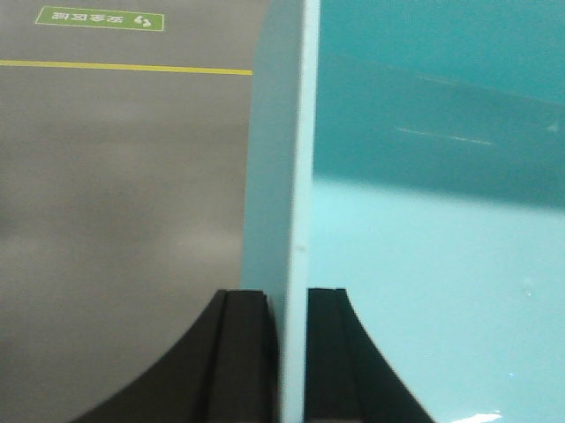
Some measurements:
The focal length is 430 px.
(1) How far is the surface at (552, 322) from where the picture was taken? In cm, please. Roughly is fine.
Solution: 23 cm
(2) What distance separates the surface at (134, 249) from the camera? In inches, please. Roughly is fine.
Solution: 53 in
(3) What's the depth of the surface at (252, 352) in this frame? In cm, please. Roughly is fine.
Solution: 9 cm
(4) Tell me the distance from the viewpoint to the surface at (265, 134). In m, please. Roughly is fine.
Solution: 0.16 m
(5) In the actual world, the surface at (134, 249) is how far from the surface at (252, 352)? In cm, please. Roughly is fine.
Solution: 133 cm
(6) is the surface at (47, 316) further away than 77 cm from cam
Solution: Yes
